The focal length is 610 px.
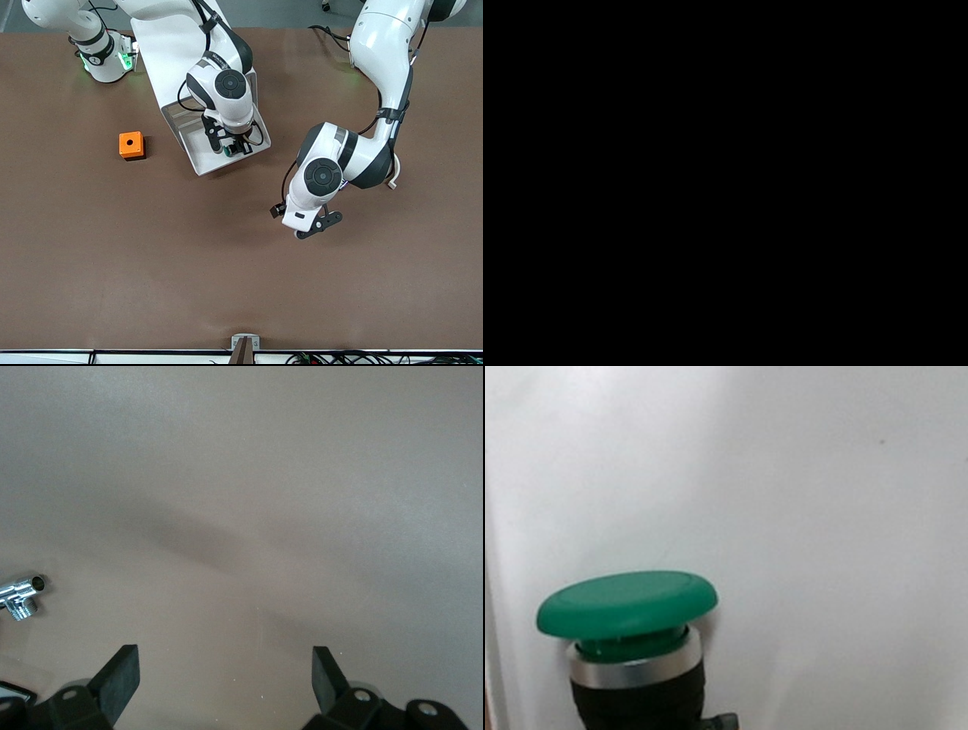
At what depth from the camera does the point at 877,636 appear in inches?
8.37

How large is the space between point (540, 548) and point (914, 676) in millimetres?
138

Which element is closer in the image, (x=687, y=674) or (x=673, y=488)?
(x=687, y=674)

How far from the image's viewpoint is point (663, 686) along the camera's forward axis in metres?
0.134

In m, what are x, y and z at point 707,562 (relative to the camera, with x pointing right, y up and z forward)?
(-0.007, -0.005, 0.206)

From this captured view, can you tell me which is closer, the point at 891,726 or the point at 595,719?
the point at 595,719

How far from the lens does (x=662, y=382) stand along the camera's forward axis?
19.9 centimetres

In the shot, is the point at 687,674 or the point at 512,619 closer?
the point at 687,674

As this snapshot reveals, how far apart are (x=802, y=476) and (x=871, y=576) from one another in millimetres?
41

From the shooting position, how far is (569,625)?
13.2cm

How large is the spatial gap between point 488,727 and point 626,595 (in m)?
0.128

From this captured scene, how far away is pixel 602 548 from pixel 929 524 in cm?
11.0

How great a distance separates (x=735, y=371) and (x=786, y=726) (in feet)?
0.401

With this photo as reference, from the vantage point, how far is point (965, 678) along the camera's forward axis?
217mm

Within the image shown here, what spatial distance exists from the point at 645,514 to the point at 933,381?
10.3 centimetres

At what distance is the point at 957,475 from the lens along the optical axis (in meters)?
0.207

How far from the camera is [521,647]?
0.677 feet

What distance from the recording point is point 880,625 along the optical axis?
212 mm

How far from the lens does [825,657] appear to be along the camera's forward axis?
0.697 ft

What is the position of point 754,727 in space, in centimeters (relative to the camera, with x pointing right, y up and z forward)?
(1.0, -6.4, 21.4)

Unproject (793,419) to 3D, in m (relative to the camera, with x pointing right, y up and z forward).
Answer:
(0.022, 0.042, 0.202)
